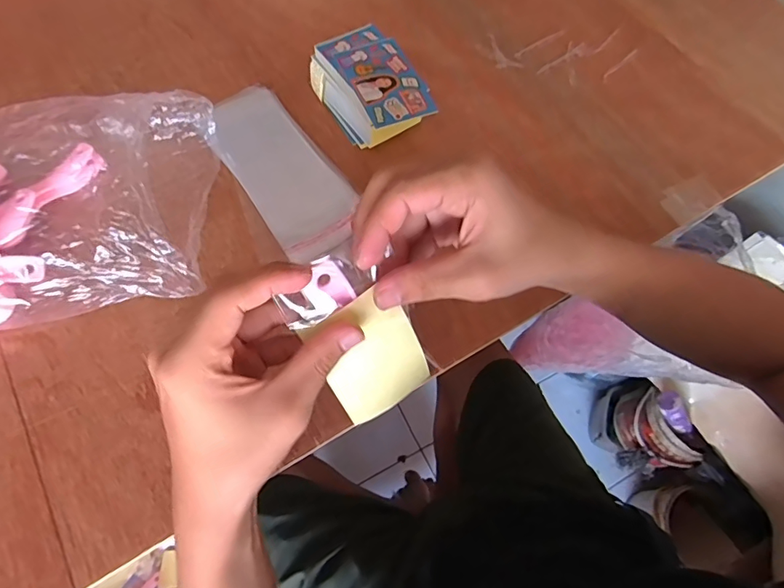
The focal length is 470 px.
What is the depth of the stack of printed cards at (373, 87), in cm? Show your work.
Edges: (339, 35), (395, 135)
Actual size: about 10.7 cm
Apparent size = sqrt((395 - 339)^2 + (135 - 35)^2) = 115 px
Distance = focal length * actual size / apparent size = 470 * 10.7 / 115 = 43.7 cm
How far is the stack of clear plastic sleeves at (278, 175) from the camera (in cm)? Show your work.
Edges: (238, 92), (346, 252)
Actual size: about 17.5 cm
Apparent size = sqrt((346 - 238)^2 + (252 - 92)^2) = 193 px
Distance = focal length * actual size / apparent size = 470 * 17.5 / 193 = 42.6 cm
